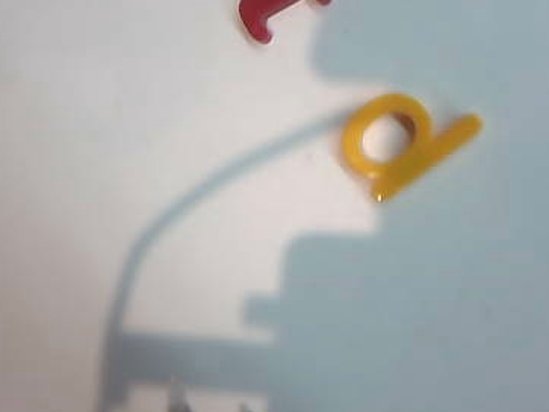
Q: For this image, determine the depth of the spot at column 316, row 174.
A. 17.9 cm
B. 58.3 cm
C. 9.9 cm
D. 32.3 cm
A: A
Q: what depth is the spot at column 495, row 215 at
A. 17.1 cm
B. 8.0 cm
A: A
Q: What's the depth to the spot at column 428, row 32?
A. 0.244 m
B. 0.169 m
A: B
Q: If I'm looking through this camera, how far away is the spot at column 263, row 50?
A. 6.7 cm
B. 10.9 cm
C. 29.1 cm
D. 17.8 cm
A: D
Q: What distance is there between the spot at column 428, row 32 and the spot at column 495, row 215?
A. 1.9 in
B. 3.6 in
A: A
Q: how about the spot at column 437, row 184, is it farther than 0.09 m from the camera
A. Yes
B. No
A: A
